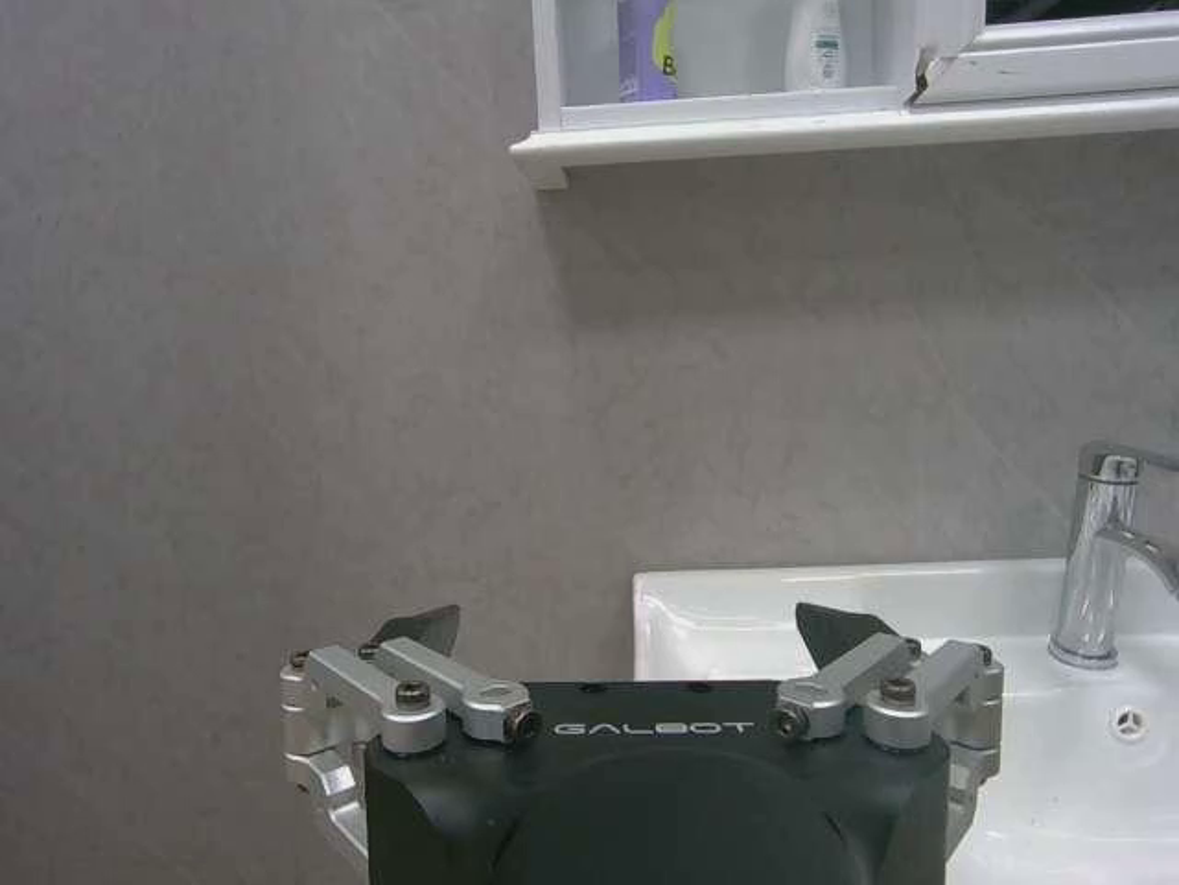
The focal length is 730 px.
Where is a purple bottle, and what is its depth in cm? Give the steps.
Location: (636, 32)
Edges: (620, 51), (673, 49)
Apparent span = √((673 − 620)² + (51 − 49)²) = 53 px
Physical span ≈ 4.1 cm
Depth = focal length × physical span / apparent span = 730 × 4.1 / 53 = 56.5 cm
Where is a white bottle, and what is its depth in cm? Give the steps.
Location: (817, 65)
Edges: (789, 45), (844, 45)
Apparent span = 844 − 789 = 55 px
Physical span ≈ 4.2 cm
Depth = focal length × physical span / apparent span = 730 × 4.2 / 55 = 55.7 cm
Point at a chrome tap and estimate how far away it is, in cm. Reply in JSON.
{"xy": [1102, 539], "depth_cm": 59.6}
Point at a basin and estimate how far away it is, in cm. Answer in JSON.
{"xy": [1078, 810], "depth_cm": 58.0}
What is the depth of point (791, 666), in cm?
63.5
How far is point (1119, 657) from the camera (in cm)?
63.4
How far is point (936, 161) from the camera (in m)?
0.633
